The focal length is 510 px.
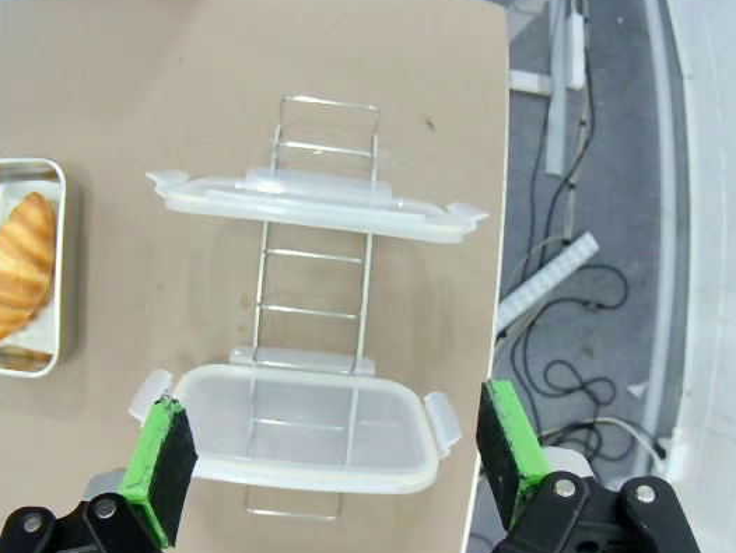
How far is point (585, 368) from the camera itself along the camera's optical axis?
1539 mm

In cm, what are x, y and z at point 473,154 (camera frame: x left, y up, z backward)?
(-9.8, 11.2, -45.4)

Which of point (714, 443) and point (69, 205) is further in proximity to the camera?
point (714, 443)

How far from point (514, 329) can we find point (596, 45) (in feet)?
3.49

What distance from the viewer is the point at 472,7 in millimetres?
459

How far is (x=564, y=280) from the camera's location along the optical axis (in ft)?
5.09

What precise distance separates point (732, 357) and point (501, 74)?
1427mm

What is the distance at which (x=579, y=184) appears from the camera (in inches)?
61.53

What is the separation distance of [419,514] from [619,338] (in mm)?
1364

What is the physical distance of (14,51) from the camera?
1.379 feet

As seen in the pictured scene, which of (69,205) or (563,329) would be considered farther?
(563,329)

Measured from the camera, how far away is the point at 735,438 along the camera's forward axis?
49.52 inches

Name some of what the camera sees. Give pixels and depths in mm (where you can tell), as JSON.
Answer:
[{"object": "rack", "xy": [321, 297], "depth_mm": 437}, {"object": "lids", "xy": [307, 429]}]

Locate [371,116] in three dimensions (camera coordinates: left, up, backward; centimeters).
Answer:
(-0.4, 14.5, -44.7)

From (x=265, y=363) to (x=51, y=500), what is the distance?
0.901ft

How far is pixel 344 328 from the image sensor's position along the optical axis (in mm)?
438

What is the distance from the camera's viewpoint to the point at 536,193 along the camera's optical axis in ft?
5.12
